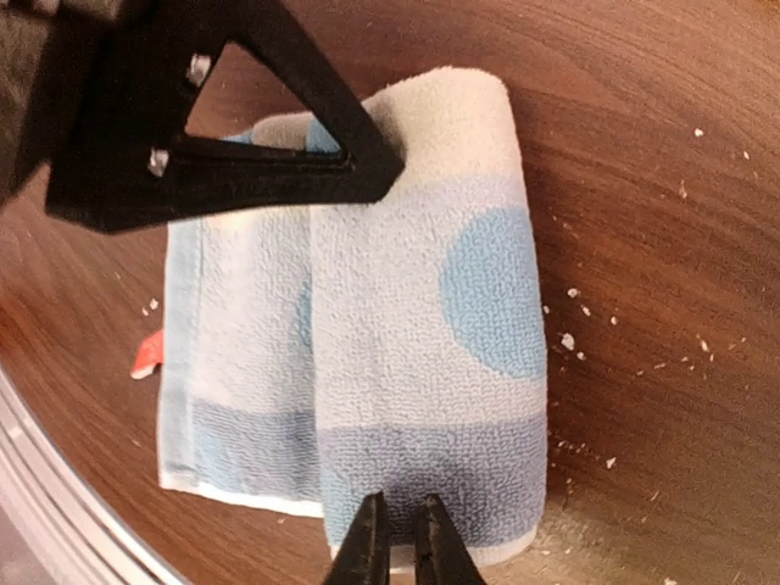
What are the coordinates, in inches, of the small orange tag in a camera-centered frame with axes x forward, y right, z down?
[6.4, -4.4, 1.1]
